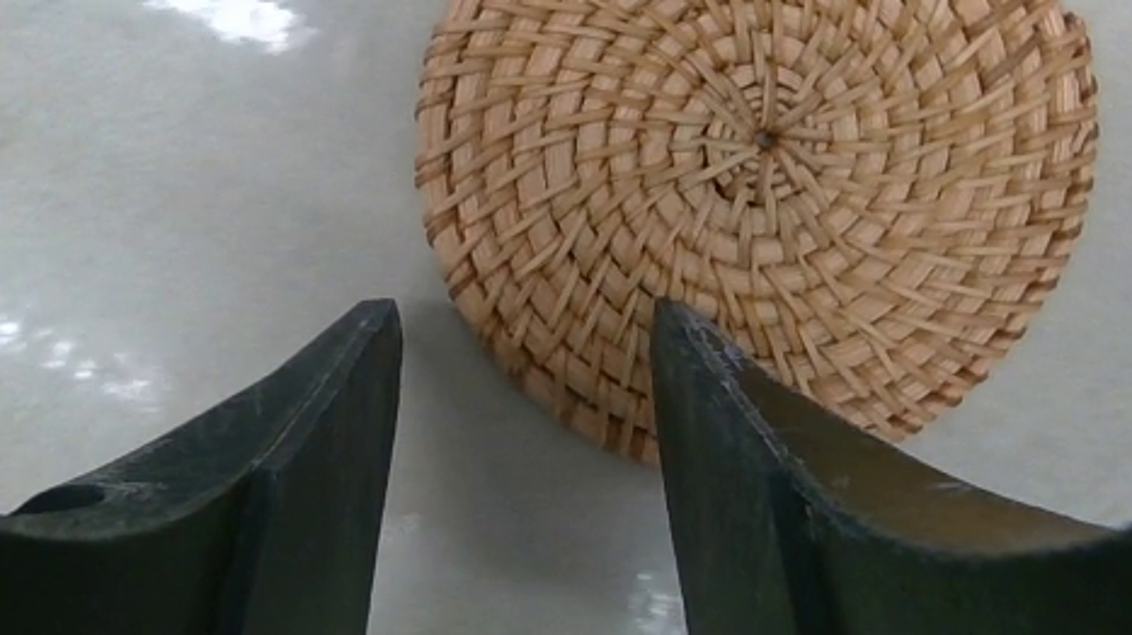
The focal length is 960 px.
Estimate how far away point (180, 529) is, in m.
0.06
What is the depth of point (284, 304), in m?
0.16
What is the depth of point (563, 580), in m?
0.16
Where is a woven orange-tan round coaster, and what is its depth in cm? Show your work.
Pixel: (757, 69)
Edges: (417, 156), (1093, 94)
Span in pixels = sqrt((1093 - 417)^2 + (156 - 94)^2) = 679 px
Physical span ≈ 10.6 cm
Distance from the camera = focal length * physical span / span in pixels = 960 * 10.6 / 679 = 15.0 cm
